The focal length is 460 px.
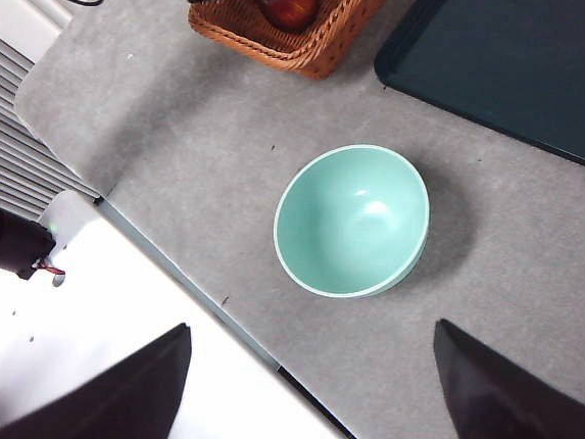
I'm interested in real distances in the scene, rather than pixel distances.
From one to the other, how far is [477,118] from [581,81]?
0.079m

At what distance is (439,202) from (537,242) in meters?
0.078

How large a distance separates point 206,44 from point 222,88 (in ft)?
0.264

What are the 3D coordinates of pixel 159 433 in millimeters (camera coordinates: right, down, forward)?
(-29, 48, 104)

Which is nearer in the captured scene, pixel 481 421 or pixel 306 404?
pixel 481 421

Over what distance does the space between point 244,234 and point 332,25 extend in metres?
0.204

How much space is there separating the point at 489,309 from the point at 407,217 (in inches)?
3.56

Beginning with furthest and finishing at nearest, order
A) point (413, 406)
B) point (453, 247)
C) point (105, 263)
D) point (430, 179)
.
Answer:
point (105, 263) > point (430, 179) > point (453, 247) > point (413, 406)

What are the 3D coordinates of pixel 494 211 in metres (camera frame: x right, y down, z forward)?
(0.153, -0.006, 0.343)

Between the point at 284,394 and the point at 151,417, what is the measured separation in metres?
0.286

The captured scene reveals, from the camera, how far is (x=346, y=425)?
33.5cm

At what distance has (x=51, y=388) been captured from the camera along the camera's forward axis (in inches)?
18.83

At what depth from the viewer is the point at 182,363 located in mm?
116

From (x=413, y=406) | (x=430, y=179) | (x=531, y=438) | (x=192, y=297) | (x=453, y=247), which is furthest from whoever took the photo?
(x=192, y=297)

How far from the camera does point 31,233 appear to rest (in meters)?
0.534

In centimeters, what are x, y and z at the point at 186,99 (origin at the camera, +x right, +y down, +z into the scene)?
(-12.4, -14.1, 55.0)

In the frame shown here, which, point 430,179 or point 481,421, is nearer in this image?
point 481,421

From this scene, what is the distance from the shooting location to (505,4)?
1.314 ft

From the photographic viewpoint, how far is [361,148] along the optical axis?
35.3 centimetres

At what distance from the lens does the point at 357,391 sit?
1.115ft

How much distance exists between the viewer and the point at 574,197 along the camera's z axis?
321 millimetres

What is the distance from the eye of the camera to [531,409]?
76 millimetres

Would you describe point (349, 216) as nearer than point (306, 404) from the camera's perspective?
No
